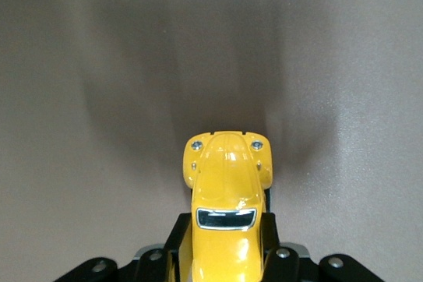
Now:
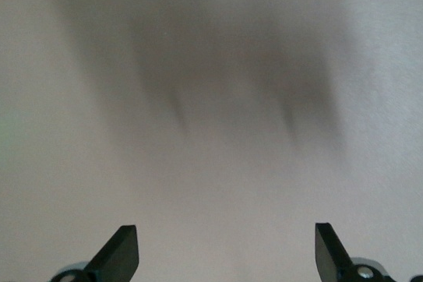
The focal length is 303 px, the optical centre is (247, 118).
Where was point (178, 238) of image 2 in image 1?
out of view
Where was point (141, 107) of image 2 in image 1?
out of view
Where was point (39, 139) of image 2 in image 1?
out of view
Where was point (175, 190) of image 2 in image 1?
out of view
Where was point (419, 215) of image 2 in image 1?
out of view
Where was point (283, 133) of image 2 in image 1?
out of view
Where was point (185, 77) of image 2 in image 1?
out of view
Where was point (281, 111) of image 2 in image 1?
out of view
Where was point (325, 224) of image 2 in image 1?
on the gripper
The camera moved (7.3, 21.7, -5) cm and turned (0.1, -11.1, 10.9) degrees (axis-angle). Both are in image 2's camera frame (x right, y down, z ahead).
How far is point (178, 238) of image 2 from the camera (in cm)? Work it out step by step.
In image 1: out of view, so can't triangulate
Depth by eye ≈ 30.6 cm
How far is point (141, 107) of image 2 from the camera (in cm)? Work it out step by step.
In image 1: out of view, so can't triangulate
Depth by eye ≈ 28.2 cm
